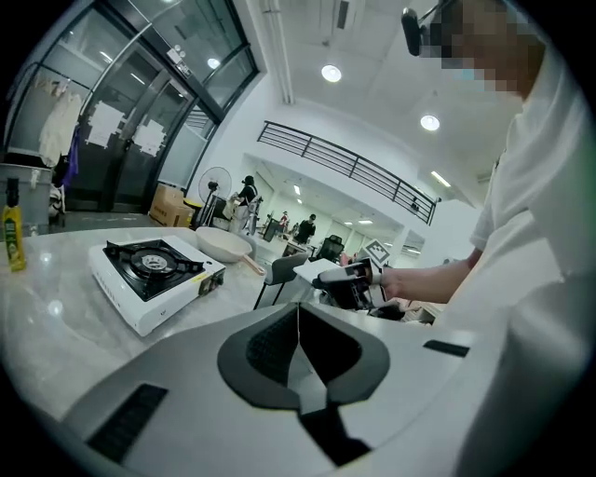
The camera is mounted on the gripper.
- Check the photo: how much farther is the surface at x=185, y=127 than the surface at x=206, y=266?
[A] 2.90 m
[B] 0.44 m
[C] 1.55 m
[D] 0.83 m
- [C] 1.55 m
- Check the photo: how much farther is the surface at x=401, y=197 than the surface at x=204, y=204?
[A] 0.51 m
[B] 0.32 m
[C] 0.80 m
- [C] 0.80 m
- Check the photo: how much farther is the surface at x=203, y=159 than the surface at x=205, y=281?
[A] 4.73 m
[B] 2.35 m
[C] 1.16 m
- [B] 2.35 m
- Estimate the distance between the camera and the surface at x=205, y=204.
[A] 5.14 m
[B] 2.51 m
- [B] 2.51 m
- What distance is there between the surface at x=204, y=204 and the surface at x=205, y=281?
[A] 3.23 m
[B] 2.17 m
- [A] 3.23 m
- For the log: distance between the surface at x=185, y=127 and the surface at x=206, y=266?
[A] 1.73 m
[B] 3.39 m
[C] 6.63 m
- [B] 3.39 m
